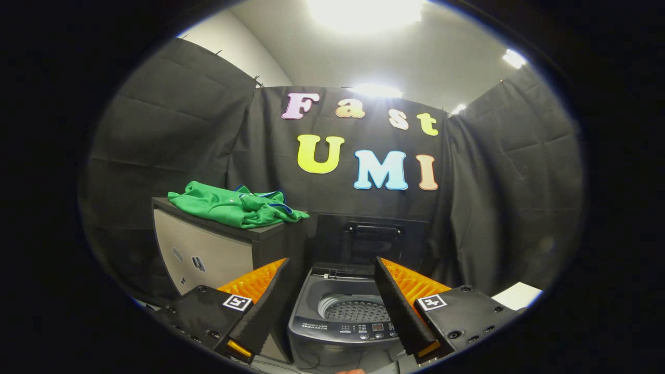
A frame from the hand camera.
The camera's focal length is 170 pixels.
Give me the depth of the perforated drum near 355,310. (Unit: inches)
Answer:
15.7
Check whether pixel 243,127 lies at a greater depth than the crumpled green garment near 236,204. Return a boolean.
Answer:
true
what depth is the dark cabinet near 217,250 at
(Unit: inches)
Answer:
9.2
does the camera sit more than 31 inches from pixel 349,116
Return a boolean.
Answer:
true
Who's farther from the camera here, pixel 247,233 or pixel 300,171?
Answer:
pixel 300,171
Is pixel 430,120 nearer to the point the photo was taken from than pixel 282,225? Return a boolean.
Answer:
false
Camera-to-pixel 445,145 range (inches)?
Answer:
45.8
